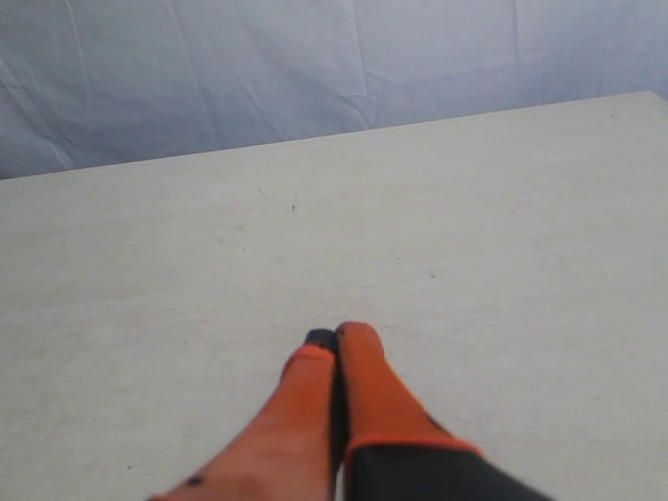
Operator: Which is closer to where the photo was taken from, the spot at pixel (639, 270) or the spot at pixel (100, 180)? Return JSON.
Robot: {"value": "spot at pixel (639, 270)"}
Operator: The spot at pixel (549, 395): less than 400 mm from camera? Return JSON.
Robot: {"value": true}
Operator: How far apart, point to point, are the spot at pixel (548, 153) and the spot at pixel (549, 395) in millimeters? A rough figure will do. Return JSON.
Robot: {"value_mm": 303}
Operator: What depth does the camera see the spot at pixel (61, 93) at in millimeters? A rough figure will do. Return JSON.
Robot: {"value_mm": 750}
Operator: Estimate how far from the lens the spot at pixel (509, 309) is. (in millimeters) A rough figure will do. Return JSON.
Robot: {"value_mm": 364}
